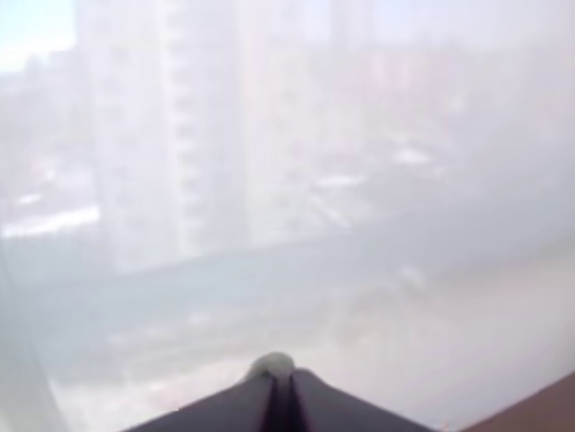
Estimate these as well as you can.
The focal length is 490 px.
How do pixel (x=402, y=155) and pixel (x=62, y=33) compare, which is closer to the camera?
pixel (x=62, y=33)
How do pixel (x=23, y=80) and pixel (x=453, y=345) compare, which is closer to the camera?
pixel (x=23, y=80)
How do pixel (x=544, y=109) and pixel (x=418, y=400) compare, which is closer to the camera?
pixel (x=544, y=109)
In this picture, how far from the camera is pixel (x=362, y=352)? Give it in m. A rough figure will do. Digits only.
0.77
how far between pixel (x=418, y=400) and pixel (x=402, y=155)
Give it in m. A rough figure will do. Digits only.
0.49
